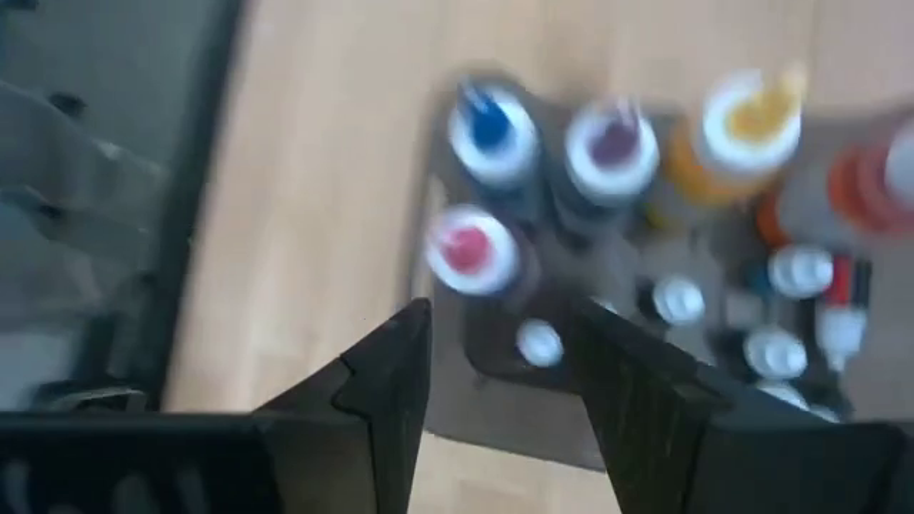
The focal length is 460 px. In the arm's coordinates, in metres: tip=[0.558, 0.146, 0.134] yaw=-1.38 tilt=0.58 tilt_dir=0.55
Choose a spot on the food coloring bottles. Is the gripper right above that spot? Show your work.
Food coloring bottles: at (614, 149)
Going straight down, the gripper lands at: (531, 336)
Gap right in the picture ~ 0.032 m
Gap up in the picture ~ 0.056 m
Picture right, in the arm's axes = (cos(yaw), sin(yaw)) = (cos(-1.38), sin(-1.38)) = (0.190, -0.982)
Picture up, in the arm's axes = (-sin(yaw), cos(yaw)) = (0.982, 0.190)
Move = gap right * picture right + gap up * picture up = 0.032 * (0.190, -0.982) + 0.056 * (0.982, 0.190) = (0.061, -0.021) m
Goal = tip + move = (0.558, 0.146) + (0.061, -0.021) = (0.619, 0.125) m
Length of the move = sqrt(0.061**2 + (-0.021)**2) = 0.065 m
Lined up (within 0.02 m)? 0.065 >= 0.02, so no
